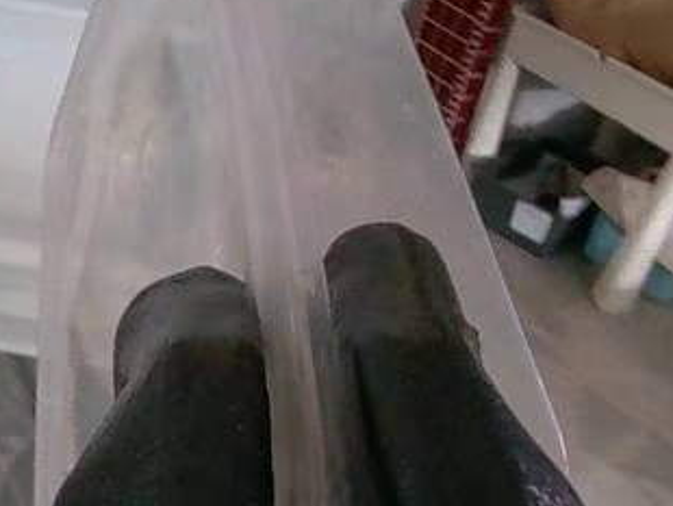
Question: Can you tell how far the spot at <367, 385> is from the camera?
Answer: The depth is 7.3 centimeters.

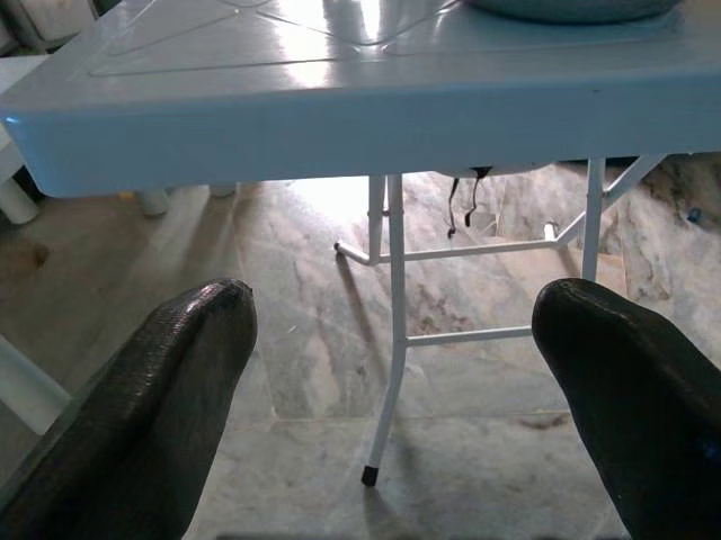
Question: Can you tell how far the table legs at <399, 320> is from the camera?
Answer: The depth is 82.0 centimeters.

